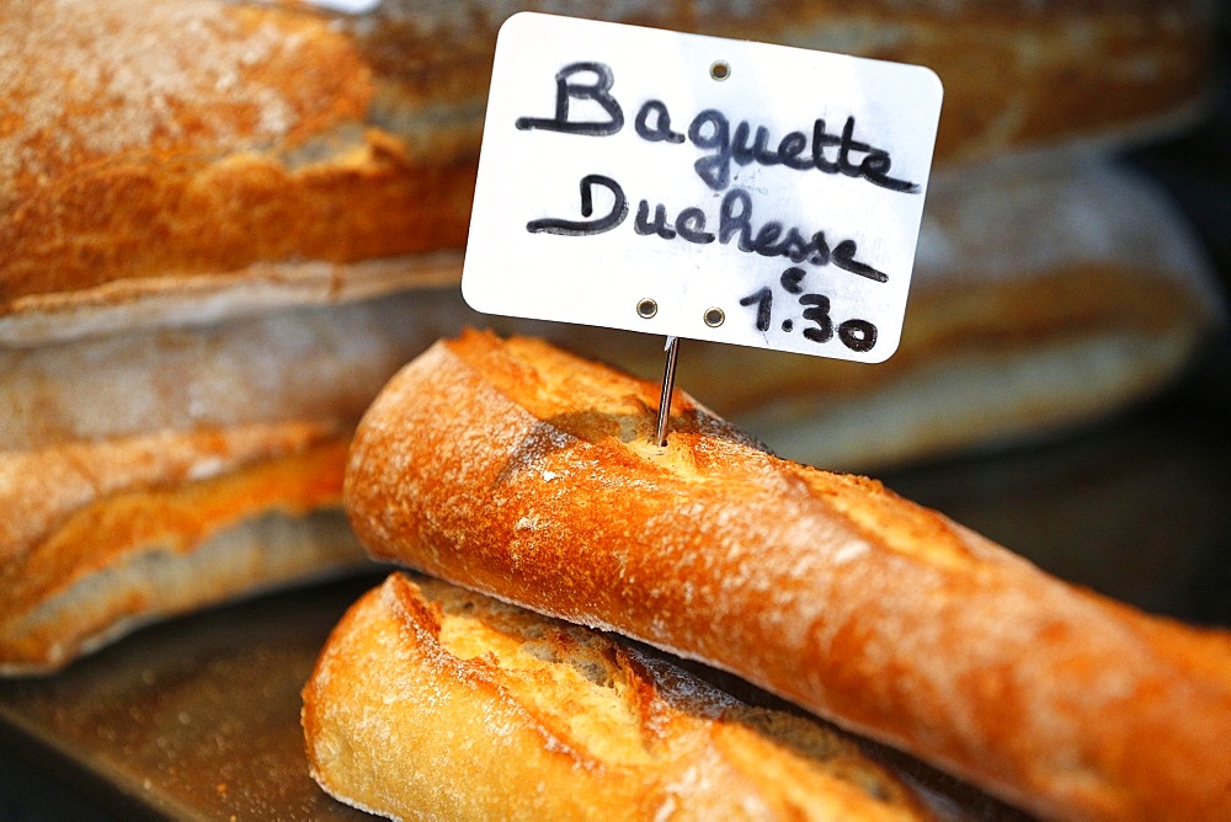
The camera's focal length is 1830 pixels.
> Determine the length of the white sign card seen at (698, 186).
102 mm.
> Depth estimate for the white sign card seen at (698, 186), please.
Looks like 423 mm.
